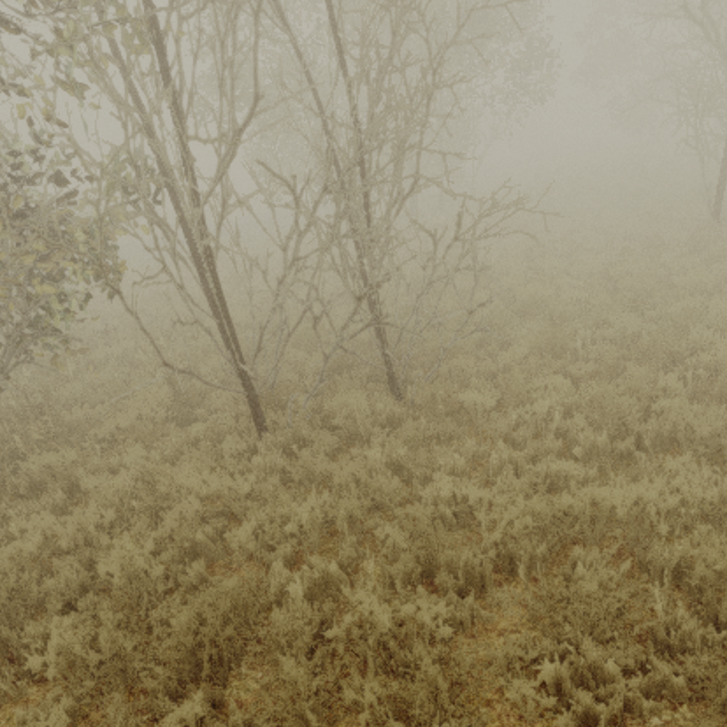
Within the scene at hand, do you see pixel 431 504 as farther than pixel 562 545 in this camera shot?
Yes

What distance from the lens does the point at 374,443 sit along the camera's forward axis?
22.0 ft

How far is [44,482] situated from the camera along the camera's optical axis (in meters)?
7.23

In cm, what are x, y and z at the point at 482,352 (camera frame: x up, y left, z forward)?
(12, -188, 908)

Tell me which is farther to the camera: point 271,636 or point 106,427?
point 106,427

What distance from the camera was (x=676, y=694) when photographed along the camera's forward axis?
11.1ft

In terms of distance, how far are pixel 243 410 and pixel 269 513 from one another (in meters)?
2.84

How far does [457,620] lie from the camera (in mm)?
4140

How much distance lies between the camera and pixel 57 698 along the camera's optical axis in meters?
4.03

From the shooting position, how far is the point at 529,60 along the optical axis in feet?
65.9

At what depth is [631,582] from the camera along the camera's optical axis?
429cm

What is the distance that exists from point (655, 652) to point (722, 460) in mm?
2840

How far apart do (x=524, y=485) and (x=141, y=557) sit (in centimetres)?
351

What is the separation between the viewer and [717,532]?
4.23 m

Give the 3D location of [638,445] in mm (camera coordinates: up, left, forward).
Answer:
(-934, -3034, 6158)

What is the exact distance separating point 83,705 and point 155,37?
5.98 meters

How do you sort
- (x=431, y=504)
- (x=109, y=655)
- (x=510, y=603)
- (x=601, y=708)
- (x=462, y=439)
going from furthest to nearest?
1. (x=462, y=439)
2. (x=431, y=504)
3. (x=510, y=603)
4. (x=109, y=655)
5. (x=601, y=708)

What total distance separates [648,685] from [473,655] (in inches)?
44.8

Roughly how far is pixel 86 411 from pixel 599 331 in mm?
7858

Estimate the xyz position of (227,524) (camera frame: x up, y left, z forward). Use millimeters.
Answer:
(-1668, 1400, 5584)

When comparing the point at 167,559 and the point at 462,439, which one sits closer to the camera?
the point at 167,559

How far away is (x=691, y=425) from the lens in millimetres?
5908

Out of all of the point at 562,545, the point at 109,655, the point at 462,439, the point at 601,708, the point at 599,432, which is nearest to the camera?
the point at 601,708
